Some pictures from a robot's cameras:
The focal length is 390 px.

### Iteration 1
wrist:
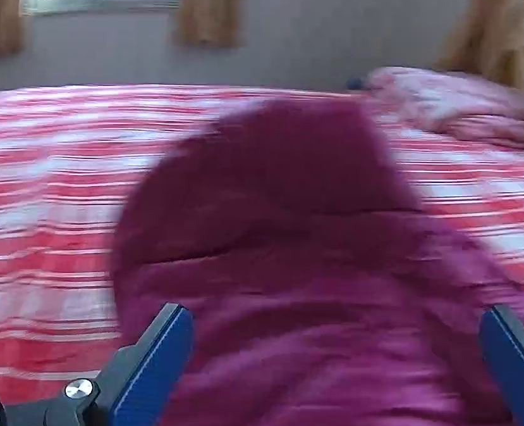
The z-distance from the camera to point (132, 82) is 2.01 metres.
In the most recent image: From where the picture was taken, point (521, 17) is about 1.07 metres away.

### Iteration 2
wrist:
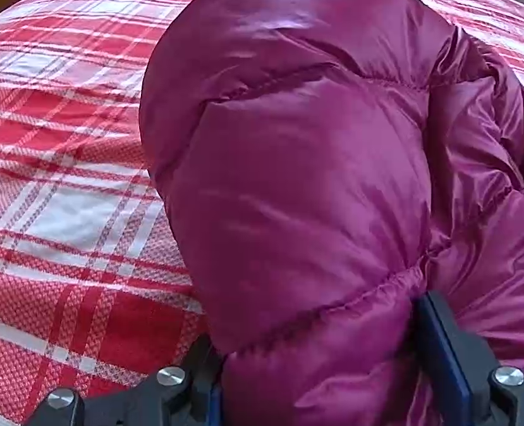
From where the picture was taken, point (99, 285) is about 0.17 metres away.
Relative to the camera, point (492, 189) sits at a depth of 0.11 metres.
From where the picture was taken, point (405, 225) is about 0.10 metres away.
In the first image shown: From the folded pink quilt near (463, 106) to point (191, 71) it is 1.54 metres.
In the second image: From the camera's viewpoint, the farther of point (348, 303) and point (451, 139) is point (451, 139).
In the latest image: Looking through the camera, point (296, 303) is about 0.09 metres away.
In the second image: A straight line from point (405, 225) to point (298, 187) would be 0.03 metres long.
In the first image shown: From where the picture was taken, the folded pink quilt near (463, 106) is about 0.92 metres away.
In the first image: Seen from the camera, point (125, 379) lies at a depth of 0.08 metres.
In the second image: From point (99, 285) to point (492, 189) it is 0.16 metres.
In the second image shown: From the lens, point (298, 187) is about 0.09 metres away.
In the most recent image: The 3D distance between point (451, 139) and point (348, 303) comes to 0.07 metres.
